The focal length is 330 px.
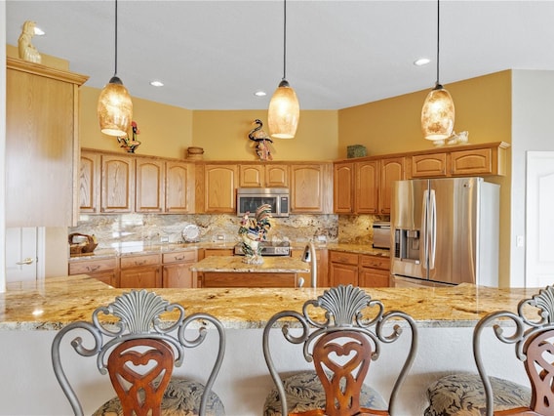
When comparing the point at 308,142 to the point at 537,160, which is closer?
the point at 537,160

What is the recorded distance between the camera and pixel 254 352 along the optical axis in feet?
4.84

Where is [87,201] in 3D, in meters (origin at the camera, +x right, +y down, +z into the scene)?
(-2.32, -0.08, 4.02)

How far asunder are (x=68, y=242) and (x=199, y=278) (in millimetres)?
1800

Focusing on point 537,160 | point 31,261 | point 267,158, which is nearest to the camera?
point 31,261

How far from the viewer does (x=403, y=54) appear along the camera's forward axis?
327 cm

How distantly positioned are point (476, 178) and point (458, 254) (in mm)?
779

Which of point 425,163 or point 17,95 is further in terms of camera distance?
point 425,163

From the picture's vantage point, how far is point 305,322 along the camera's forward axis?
1.01m

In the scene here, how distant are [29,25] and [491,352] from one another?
10.4 feet

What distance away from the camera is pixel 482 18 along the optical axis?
261 centimetres

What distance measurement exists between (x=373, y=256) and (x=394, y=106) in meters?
2.16

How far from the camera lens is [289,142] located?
536 cm

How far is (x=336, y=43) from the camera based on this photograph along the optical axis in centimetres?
306

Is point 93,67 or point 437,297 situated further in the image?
point 93,67

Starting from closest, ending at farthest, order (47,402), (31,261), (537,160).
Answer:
1. (47,402)
2. (31,261)
3. (537,160)

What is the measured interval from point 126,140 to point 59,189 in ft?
8.97

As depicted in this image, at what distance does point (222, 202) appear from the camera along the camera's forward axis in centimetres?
511

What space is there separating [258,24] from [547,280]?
4018 millimetres

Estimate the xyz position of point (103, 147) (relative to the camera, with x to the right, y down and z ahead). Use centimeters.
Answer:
(-232, -80, 439)

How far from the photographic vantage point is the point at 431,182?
347 cm

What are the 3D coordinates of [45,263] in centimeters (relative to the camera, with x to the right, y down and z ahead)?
(-214, 51, 304)

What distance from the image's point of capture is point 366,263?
4290 millimetres
